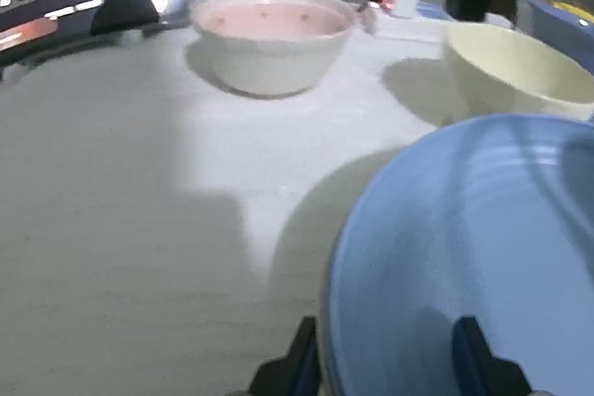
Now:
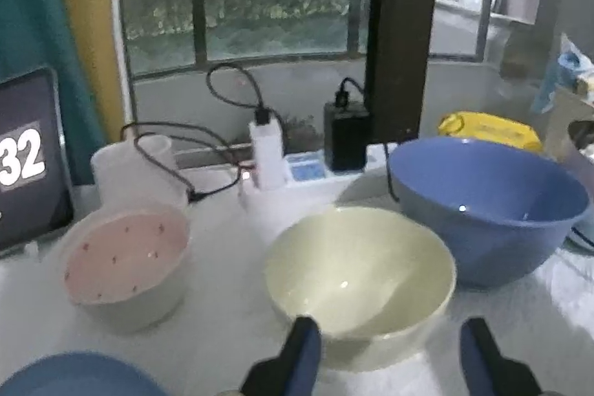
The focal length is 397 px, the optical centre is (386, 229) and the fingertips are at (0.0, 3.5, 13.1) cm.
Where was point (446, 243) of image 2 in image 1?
[585, 69]
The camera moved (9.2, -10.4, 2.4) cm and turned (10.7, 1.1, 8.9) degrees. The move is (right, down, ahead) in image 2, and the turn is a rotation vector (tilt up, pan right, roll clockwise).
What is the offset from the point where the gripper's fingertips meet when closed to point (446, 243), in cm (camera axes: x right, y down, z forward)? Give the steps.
Match in image 1: (585, 69)
Lens distortion: too large to triangulate
Depth by eye ≈ 26.9 cm
Right of the camera = (x - centre x) · depth / focal length = (446 - 386) · 26.9 / 397 = 4.1 cm
Down from the camera = (y - centre y) · depth / focal length = (243 - 229) · 26.9 / 397 = 0.9 cm
From the fingertips = (right, down, depth) - fingertips = (4.1, 0.9, 26.9) - (0.0, 3.5, 13.1) = (4.1, -2.6, 13.8) cm
Is that point where the fingertips would close? no
